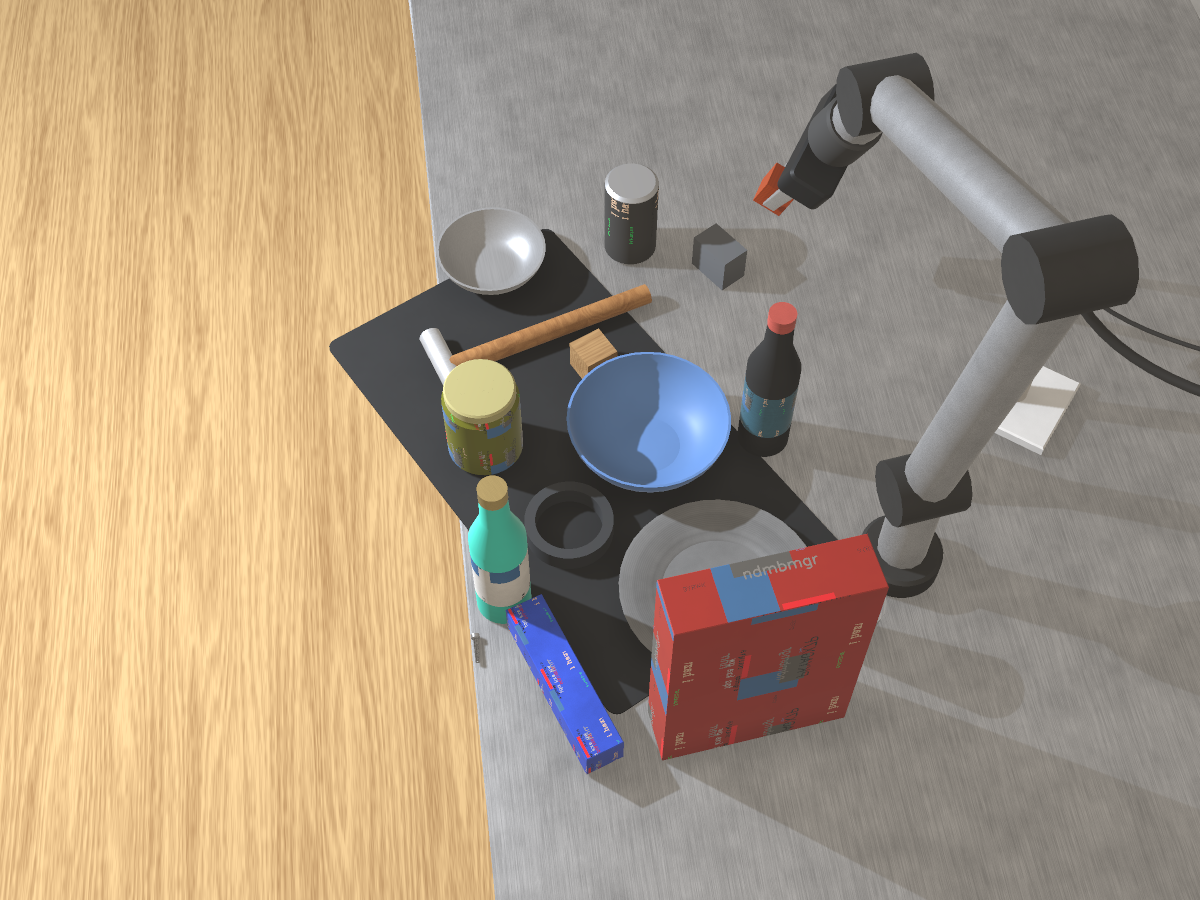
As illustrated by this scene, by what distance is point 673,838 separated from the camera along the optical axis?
1.515 m

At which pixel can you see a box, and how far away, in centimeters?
(565, 684), 156.1 centimeters

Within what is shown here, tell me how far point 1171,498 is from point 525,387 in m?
0.761

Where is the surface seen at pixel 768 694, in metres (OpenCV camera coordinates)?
(0.165, 0.240, 1.482)

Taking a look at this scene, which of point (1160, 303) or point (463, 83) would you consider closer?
point (1160, 303)

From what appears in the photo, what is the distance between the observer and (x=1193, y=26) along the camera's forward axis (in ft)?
7.119

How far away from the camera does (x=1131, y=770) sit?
1.555 meters

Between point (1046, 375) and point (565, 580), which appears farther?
point (1046, 375)

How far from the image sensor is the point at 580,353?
1.793 meters

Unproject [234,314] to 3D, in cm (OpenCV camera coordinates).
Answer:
(-71.0, -26.3, 293.8)

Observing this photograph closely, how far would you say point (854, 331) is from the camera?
1.866 m

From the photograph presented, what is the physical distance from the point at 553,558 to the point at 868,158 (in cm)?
74.8

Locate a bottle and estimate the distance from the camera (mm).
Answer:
(498, 552), 1520 mm

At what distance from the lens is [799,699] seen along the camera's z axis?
1513mm

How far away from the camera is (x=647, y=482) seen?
5.683 ft

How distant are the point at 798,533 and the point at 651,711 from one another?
0.285 metres

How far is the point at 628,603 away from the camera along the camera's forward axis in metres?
1.641

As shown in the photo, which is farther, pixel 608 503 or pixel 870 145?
pixel 608 503

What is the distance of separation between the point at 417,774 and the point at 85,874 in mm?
528
